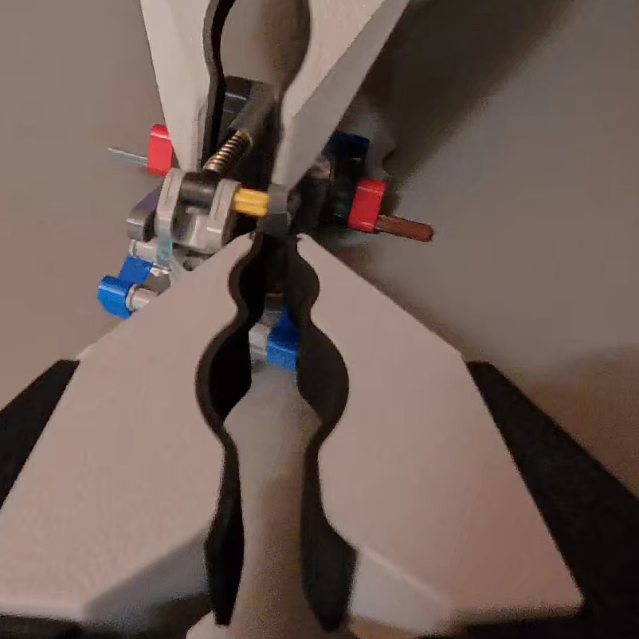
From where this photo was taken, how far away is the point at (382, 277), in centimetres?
approx. 18.9 centimetres
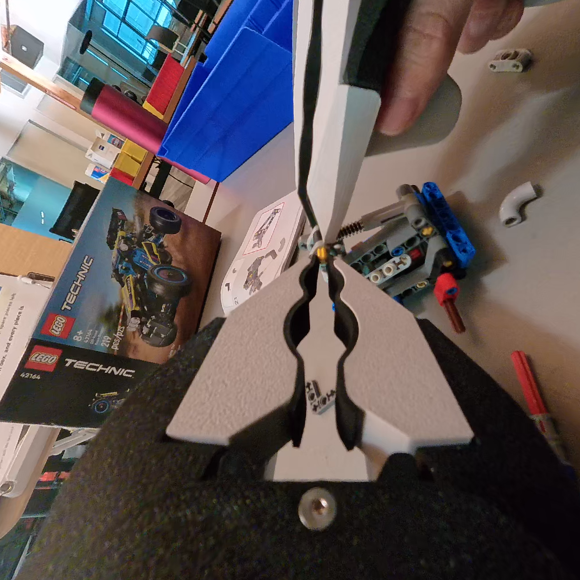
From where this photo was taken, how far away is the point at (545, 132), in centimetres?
approx. 13.9 centimetres
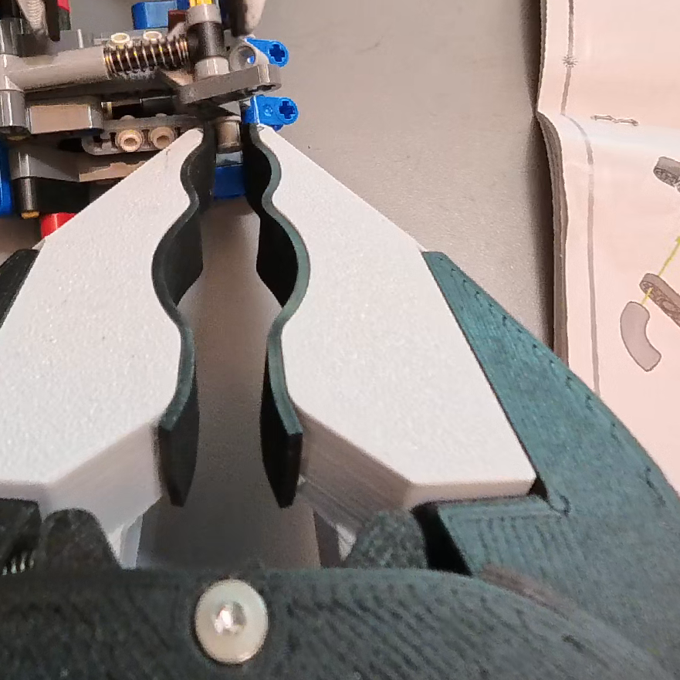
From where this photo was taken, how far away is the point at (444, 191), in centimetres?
approx. 17.6 centimetres
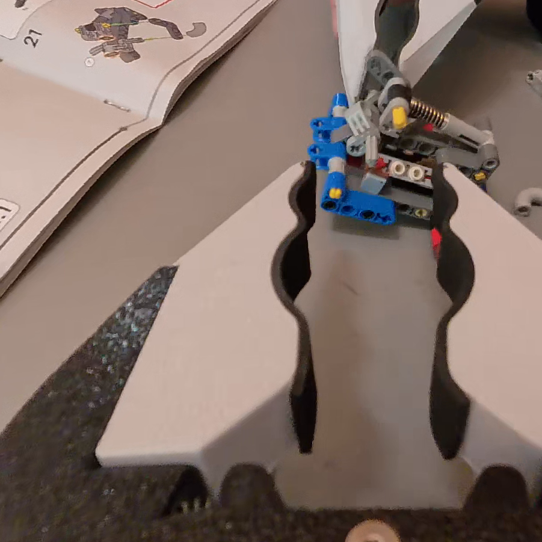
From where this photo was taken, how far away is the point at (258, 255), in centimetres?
approx. 10.0 centimetres
